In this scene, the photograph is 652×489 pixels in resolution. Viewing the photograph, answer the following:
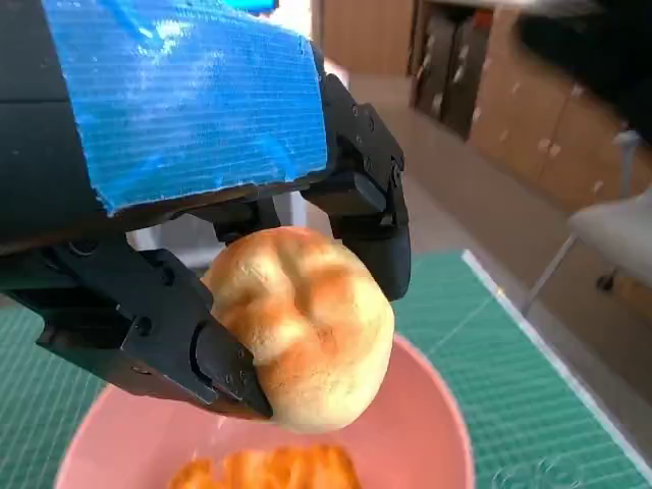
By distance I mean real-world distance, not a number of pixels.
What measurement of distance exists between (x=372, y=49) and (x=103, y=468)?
364.1 cm

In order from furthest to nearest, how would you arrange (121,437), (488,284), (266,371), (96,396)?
(488,284), (96,396), (121,437), (266,371)

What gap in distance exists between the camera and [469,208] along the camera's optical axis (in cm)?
199.4

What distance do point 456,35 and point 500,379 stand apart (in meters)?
2.82

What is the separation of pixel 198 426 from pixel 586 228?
1.22 m

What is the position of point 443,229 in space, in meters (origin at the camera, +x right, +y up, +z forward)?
(0.548, 0.079, 1.841)

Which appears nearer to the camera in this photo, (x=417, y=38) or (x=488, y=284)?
(x=488, y=284)

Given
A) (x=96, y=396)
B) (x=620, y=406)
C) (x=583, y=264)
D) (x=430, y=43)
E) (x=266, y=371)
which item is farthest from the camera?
(x=430, y=43)

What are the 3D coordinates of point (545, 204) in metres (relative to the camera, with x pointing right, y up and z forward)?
(1.123, 0.217, 2.019)

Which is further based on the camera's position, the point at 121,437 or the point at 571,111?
the point at 571,111

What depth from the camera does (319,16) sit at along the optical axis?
3.28 metres

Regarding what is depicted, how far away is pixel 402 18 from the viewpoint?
124.65 inches

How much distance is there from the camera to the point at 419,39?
9.950 ft

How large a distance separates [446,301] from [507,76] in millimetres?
2180

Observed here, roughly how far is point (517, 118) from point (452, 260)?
6.595 feet

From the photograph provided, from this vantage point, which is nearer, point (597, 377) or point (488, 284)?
point (488, 284)

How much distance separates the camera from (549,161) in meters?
1.98

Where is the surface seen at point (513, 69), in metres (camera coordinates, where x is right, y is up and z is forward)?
(1.012, 0.948, 2.119)

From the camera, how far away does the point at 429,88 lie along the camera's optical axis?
9.801 feet

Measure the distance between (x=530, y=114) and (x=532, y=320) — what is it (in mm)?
1208

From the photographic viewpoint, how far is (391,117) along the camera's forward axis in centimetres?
315.6

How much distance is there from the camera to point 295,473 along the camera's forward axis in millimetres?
219

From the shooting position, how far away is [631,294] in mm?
1438
